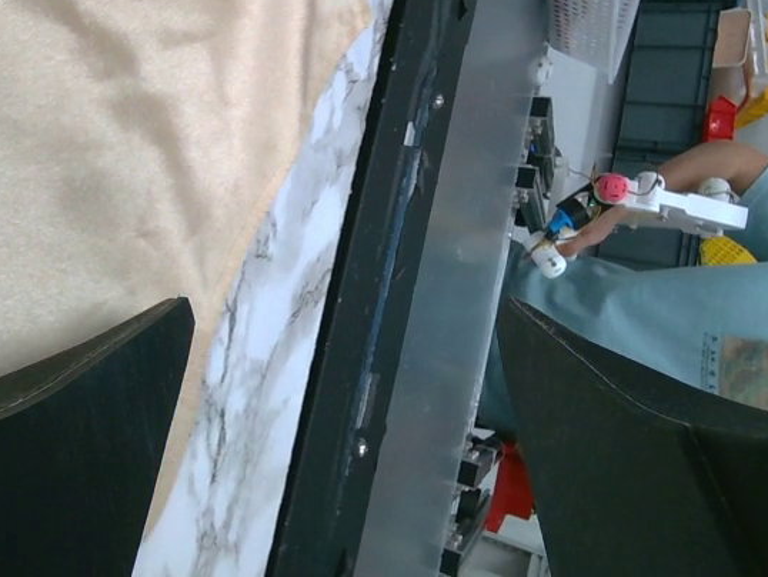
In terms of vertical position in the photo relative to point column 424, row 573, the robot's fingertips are further up.
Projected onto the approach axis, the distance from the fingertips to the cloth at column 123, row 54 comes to 1.9 inches.
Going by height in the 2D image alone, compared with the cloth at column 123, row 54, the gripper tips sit lower.
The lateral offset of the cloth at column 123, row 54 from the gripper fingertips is 2.2 inches left.
